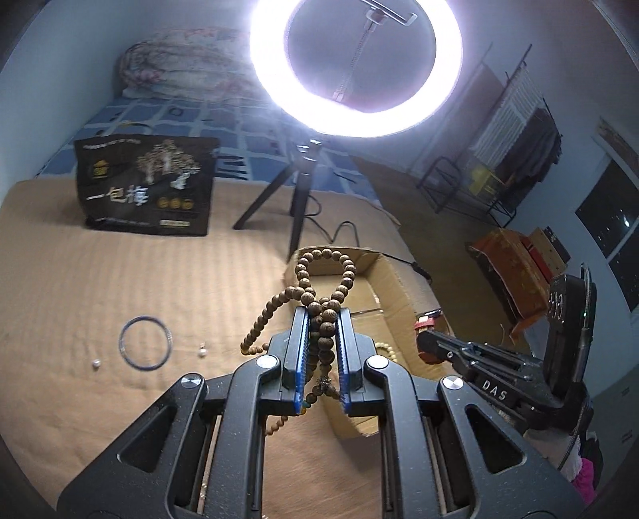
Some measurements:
[INFO] dist the spot at [284, 218] to the spot at [262, 333] (cm): 25
[INFO] the spot at [284, 218] vs the spot at [481, 380] nearer: spot at [481, 380]
[INFO] Euclidean distance the spot at [193, 189] to the spot at [114, 193] (cm): 14
[INFO] further back: the spot at [114, 193] or the spot at [465, 265]: spot at [465, 265]
[INFO] camera proximity the spot at [262, 333] vs the spot at [523, 183]: spot at [262, 333]
[INFO] depth to the spot at [193, 189] (cm): 32
